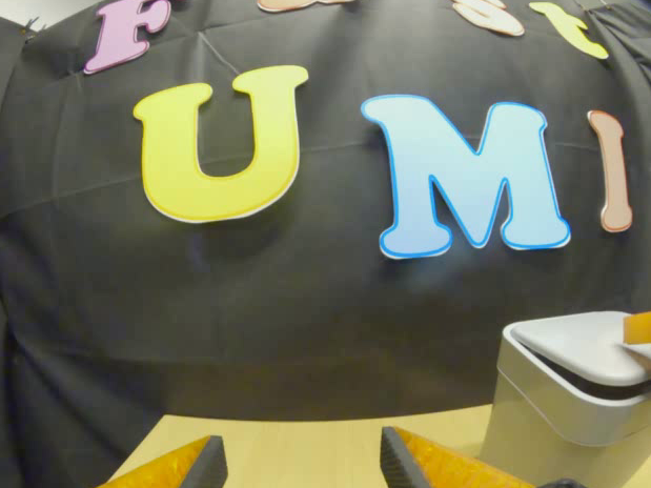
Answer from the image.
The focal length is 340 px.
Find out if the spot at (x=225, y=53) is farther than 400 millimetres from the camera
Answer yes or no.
yes
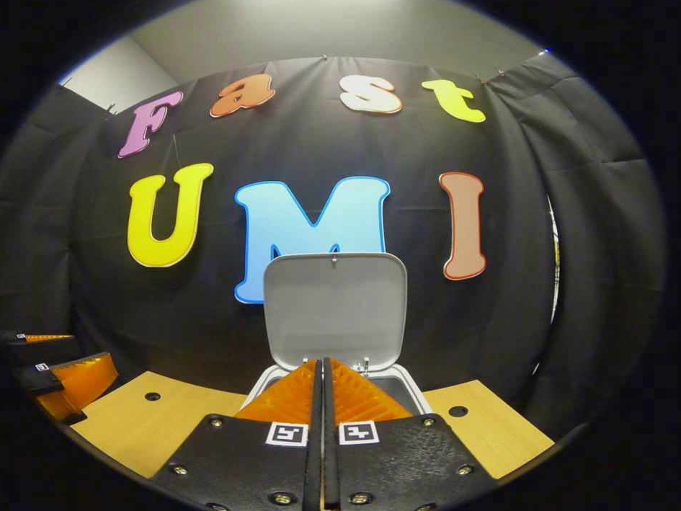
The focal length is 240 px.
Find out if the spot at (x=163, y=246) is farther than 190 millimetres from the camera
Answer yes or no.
yes
